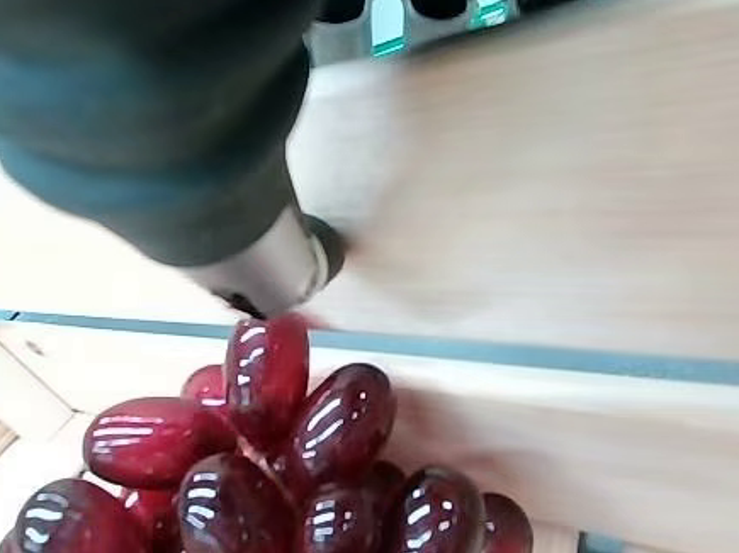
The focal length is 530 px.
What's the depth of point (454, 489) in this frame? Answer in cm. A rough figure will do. 12 cm or so.
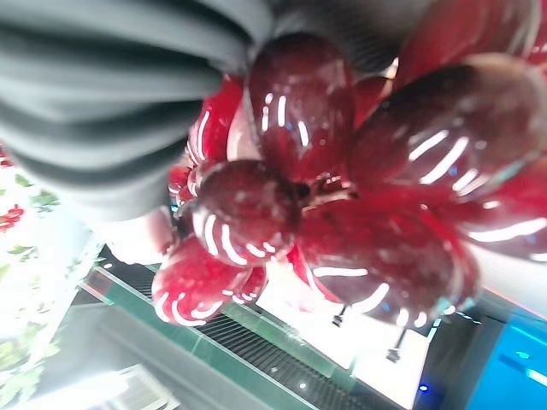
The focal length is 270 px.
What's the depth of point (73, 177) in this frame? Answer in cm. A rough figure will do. 6 cm or so.
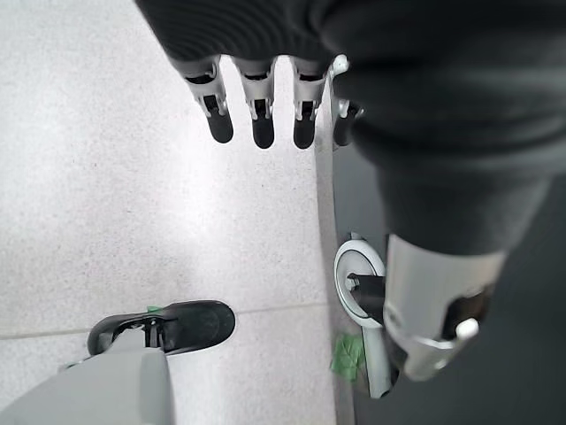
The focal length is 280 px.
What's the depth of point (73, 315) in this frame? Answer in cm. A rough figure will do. 42 cm or so.
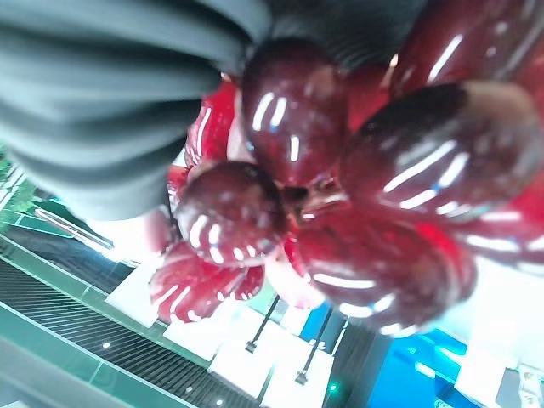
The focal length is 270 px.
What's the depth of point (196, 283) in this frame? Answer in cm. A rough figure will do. 9 cm or so.
